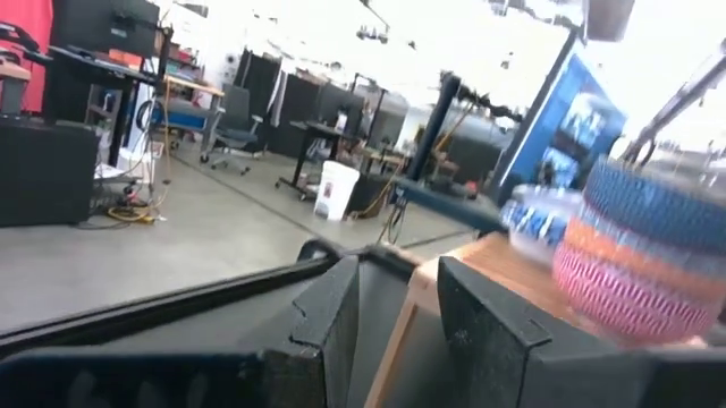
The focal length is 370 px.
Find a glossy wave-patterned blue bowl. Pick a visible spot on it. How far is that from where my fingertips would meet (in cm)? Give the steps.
Where the fingertips would meet: pixel (400, 271), depth ≈ 11.0 cm
Glossy wave-patterned blue bowl: pixel (656, 203), depth ≈ 25.7 cm
Forward = object depth - fingertip depth = 25.7 - 11.0 = 14.7 cm
Right of the fingertips ≈ 19.5 cm
Down from the fingertips ≈ -2.2 cm
Straight-line distance = √(forward² + right² + down²) = √(14.7² + 19.5² + (-2.2)²) = 24.5 cm
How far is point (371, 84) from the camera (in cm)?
544.7
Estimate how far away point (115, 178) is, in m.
2.79
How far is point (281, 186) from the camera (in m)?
5.04
